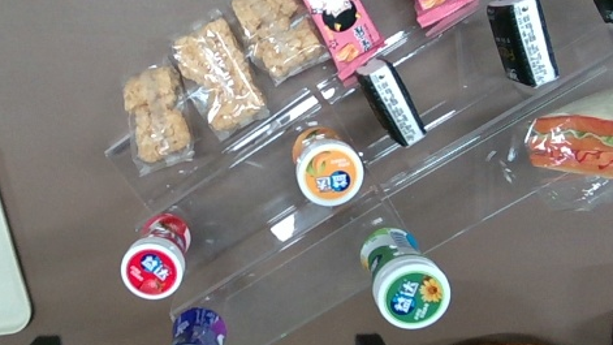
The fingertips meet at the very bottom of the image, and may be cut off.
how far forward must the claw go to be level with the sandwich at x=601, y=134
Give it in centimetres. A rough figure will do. 22cm
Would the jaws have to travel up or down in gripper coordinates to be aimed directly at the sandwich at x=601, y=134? up
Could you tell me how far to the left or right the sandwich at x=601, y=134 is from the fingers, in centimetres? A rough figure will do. 27cm to the right
